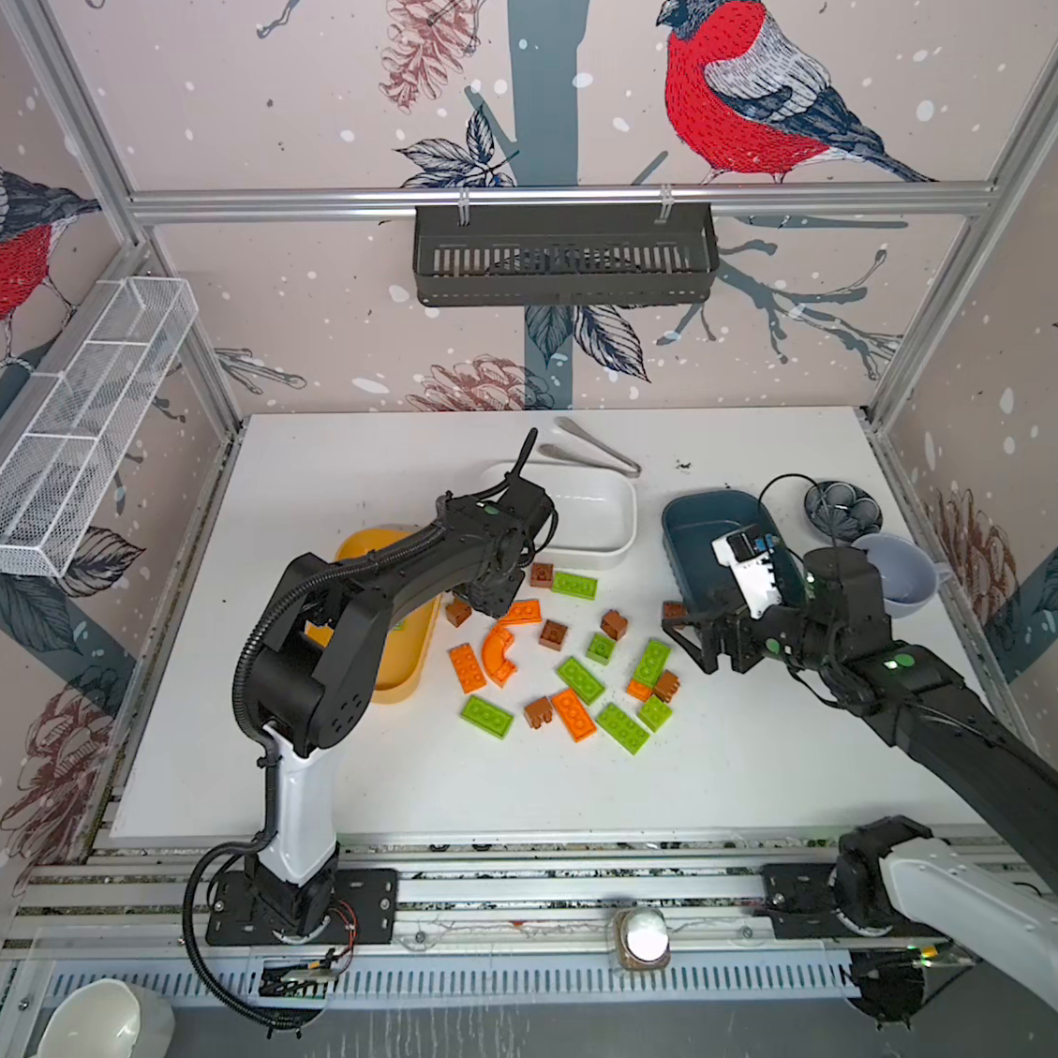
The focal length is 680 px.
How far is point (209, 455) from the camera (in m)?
1.251
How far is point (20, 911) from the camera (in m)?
0.753
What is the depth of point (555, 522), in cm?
82.9
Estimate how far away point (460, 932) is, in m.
0.731
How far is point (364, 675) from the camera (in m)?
0.534
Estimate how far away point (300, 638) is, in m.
0.549
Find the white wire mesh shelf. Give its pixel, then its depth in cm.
(73, 424), 80.6 cm
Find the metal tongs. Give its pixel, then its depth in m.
(584, 446), 1.214 m
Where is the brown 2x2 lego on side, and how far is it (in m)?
(612, 624), 0.951 m
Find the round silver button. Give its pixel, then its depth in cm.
(643, 933), 63.5 cm
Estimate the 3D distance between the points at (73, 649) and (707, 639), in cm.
77.9
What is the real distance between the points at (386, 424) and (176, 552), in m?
0.415
